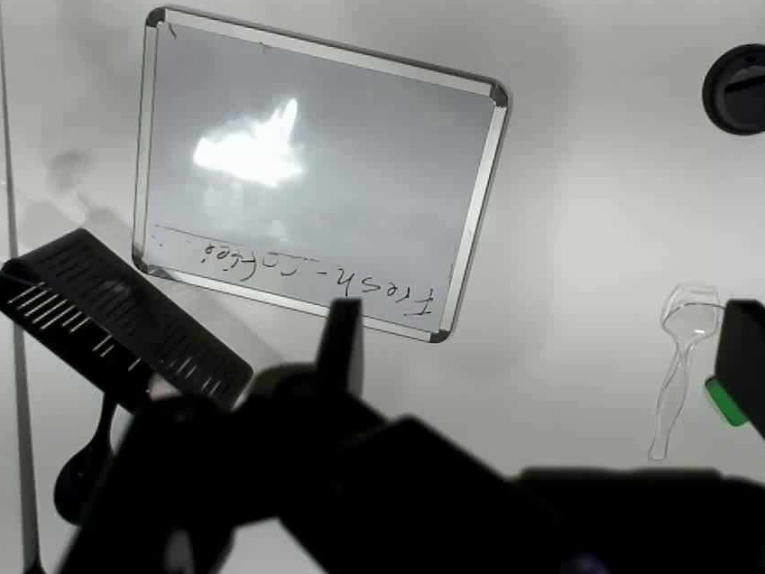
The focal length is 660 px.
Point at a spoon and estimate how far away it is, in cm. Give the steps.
Location: (82, 471)
Edges: (61, 516), (114, 401)
Span in pixels = sqrt((114 - 61)^2 + (516 - 401)^2) = 127 px
Physical span ≈ 11.7 cm
Distance from the camera = focal length * physical span / span in pixels = 660 * 11.7 / 127 = 60.8 cm
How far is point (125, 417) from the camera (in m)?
0.80
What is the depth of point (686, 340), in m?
0.68
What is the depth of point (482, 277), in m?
0.69
